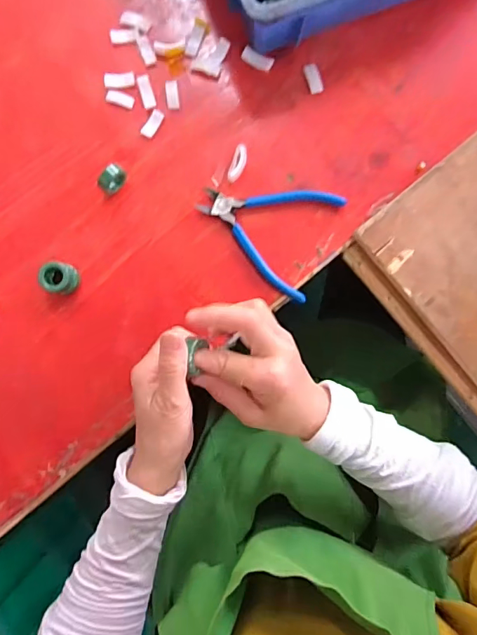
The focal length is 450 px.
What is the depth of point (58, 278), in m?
0.442
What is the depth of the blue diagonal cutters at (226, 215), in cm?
47.5
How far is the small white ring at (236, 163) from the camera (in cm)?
47.8
